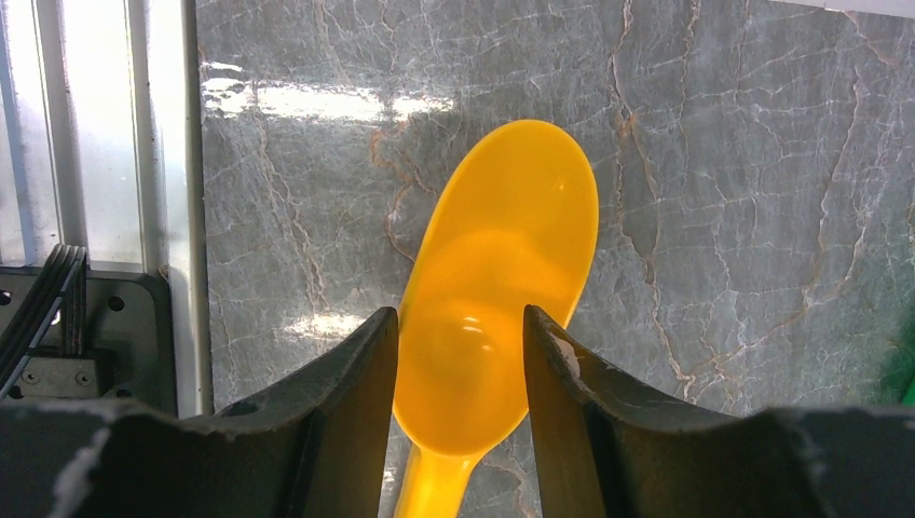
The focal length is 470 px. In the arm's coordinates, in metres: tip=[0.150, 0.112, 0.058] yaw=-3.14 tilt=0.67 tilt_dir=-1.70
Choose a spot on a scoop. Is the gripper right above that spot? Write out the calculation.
Scoop: at (506, 250)
Going straight down, the gripper lands at: (453, 299)
Offset right in the picture ≈ 0.019 m
Offset up in the picture ≈ 0.018 m
Picture right, in the arm's axes = (cos(yaw), sin(yaw)) = (cos(-3.14), sin(-3.14)) = (-1.000, -0.002)
Picture up, in the arm's axes = (-sin(yaw), cos(yaw)) = (0.002, -1.000)
Move = offset right · picture right + offset up · picture up = 0.019 · (-1.000, -0.002) + 0.018 · (0.002, -1.000) = (-0.019, -0.018) m
New position = tip + move = (0.150, 0.112) + (-0.019, -0.018) = (0.131, 0.094) m
Distance to move = √((-0.019)² + (-0.018)²) = 0.026 m
Lined up (within 0.02 m)? 0.026 ≥ 0.02, so no
